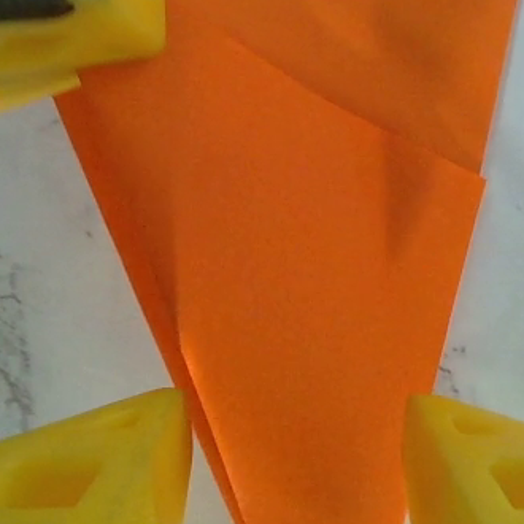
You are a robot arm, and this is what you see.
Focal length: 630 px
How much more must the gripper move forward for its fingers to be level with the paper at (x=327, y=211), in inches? Around 1.4 in
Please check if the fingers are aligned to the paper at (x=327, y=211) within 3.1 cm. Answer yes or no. Yes
